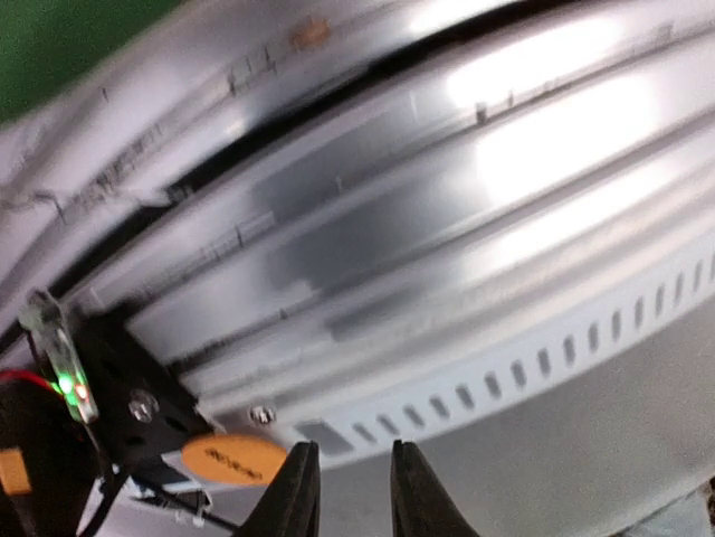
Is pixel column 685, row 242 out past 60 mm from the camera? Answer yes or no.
yes

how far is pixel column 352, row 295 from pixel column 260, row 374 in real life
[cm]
About 4.7 cm apart.

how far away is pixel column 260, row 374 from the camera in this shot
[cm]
Pixel column 260, row 374 sits about 12.9 cm away.

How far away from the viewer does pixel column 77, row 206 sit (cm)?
Around 11.4 cm.

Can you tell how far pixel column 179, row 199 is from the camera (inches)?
Maybe 4.5 in.

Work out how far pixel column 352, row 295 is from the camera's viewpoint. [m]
About 0.113 m.

